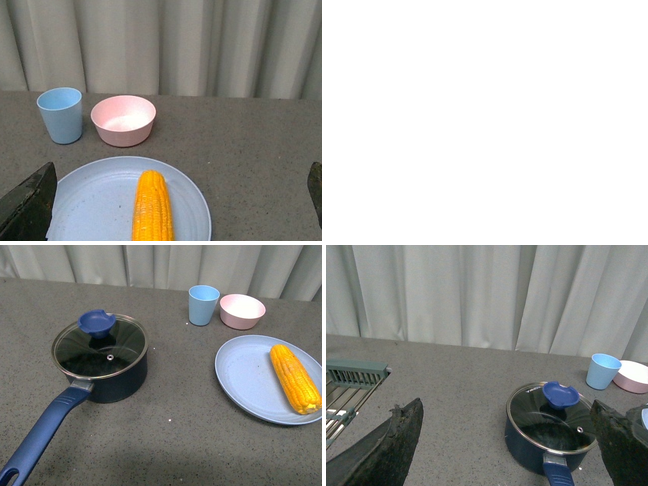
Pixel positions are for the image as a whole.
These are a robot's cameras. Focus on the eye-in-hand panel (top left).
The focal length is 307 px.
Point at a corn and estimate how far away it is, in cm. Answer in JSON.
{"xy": [152, 223], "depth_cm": 35.3}
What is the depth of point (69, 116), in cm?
52.4
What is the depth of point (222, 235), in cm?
39.3
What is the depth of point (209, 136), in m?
0.575
